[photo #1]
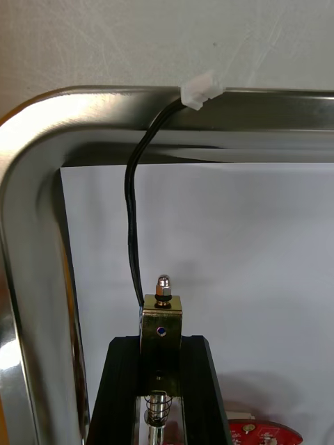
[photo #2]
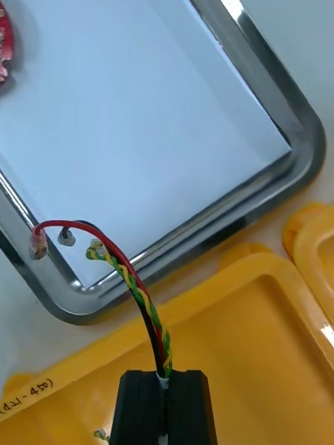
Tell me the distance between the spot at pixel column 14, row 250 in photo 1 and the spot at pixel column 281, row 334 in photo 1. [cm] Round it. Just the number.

13

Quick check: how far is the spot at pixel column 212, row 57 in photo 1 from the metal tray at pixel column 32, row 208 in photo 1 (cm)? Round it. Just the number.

8

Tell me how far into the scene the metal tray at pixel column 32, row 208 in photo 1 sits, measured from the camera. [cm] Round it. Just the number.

9

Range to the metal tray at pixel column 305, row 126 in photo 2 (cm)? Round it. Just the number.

24

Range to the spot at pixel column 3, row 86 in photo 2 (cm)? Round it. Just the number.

29

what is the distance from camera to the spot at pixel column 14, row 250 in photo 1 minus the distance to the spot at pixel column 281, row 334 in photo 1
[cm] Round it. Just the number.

-5

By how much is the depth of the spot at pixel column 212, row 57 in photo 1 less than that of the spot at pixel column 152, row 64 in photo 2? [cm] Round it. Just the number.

17

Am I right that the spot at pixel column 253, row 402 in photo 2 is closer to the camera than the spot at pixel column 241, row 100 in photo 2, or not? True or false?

False

